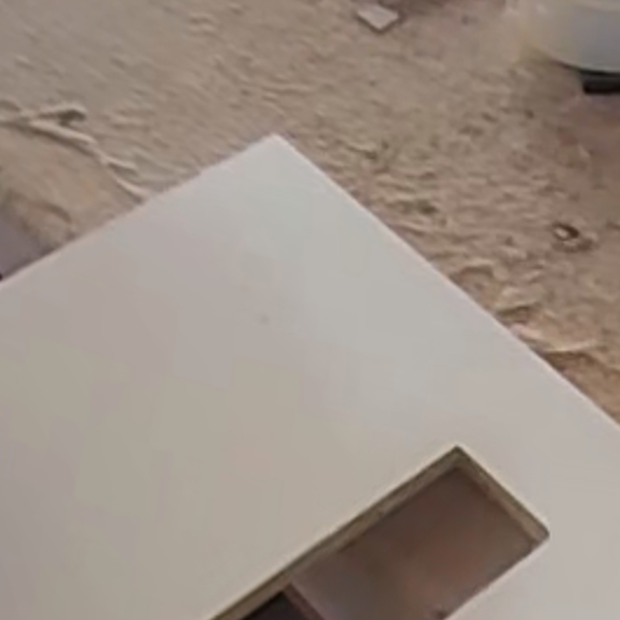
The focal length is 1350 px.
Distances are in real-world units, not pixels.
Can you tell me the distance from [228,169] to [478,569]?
287 millimetres

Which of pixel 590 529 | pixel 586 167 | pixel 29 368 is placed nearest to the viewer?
pixel 590 529

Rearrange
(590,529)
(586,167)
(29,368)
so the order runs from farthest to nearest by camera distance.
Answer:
(586,167) → (29,368) → (590,529)

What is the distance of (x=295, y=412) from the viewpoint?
65.9cm

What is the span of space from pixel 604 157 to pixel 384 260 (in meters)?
0.165

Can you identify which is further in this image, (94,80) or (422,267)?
(94,80)

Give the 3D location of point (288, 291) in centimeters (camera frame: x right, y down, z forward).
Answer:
(-1.1, -1.0, 70.1)

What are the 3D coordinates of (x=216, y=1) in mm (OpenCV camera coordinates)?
(-62, -207, 910)

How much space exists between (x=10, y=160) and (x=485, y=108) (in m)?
0.287

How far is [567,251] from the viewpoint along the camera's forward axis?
0.739 m

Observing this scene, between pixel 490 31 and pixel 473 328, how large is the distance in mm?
257

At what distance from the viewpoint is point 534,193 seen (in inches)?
30.40

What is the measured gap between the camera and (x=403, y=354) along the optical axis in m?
0.668

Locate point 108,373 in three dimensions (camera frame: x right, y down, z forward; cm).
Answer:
(-9.9, 3.1, 67.2)

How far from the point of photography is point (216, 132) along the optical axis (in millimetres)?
818

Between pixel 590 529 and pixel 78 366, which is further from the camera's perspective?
pixel 78 366

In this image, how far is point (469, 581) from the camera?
60.2cm

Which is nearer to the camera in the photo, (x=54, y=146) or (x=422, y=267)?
(x=422, y=267)

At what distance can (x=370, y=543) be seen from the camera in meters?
0.622

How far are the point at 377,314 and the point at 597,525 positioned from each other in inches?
6.26

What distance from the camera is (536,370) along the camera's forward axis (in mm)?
671

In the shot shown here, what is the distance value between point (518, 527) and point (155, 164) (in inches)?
12.78

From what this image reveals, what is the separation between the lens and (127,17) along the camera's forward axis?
0.901 meters
